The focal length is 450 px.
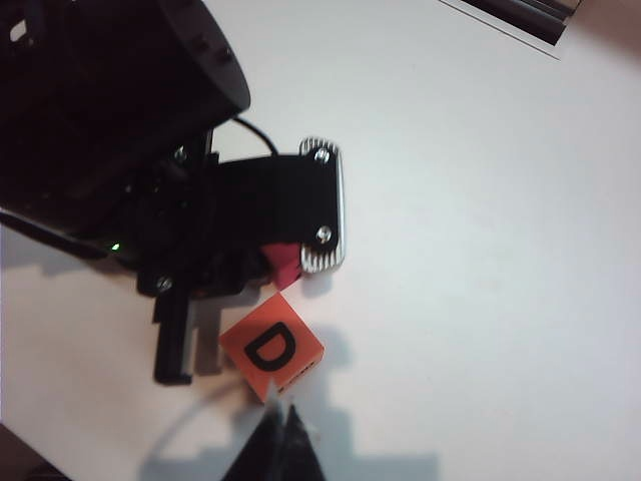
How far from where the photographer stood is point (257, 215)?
0.23 metres

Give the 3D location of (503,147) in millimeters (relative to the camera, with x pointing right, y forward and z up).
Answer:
(166, 429, 86)

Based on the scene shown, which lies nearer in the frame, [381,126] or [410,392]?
[410,392]

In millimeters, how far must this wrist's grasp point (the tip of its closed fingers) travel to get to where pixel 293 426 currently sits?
9

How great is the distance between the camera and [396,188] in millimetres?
406

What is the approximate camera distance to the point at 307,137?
0.42m

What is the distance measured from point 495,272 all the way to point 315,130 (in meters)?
0.20

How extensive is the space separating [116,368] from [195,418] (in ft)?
0.23

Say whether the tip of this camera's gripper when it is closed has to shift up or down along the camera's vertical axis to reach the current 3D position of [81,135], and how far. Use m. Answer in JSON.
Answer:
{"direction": "up", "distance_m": 0.072}

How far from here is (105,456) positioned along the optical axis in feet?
1.03

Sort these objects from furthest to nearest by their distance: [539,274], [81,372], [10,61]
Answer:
[539,274] → [81,372] → [10,61]

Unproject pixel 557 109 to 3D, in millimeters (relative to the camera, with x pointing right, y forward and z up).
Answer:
(227, 450, 127)

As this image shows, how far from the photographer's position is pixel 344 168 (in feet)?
1.34

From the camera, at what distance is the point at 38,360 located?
0.33m

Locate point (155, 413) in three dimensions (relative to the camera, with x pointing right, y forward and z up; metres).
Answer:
(-0.121, 0.325, -0.124)

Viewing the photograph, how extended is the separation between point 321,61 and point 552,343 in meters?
0.33

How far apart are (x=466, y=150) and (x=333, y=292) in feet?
0.61

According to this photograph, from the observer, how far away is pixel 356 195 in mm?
401

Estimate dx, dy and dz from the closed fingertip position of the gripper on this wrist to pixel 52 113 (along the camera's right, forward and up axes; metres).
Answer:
(-0.078, 0.049, 0.077)

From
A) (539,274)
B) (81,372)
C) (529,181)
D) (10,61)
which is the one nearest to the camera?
(10,61)

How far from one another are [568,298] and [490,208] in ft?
0.32

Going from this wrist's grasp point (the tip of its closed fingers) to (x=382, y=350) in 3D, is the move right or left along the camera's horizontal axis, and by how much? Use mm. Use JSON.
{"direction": "right", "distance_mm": 52}

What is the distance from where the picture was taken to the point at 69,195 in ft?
0.55

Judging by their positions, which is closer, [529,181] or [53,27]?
[53,27]

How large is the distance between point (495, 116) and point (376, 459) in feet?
1.07

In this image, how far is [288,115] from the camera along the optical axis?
0.43 m

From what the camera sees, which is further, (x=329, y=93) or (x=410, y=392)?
(x=329, y=93)
